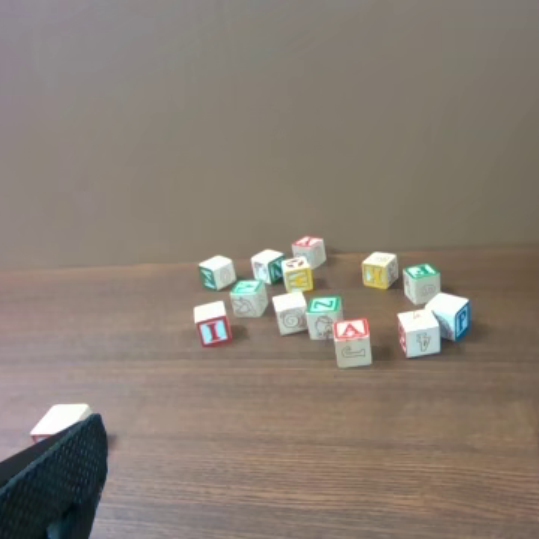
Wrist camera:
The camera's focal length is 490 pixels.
If you reflected this image in a mirror held along its side edge, would the reflection show the stray cube seen at x=451, y=307 to the left or right of the green-faced cube seen at x=324, y=312?
Left.
In a left-right flipped copy of this picture, which side would the green-faced cube seen at x=324, y=312 be on relative to the stray cube seen at x=451, y=307, left or right?
Right.
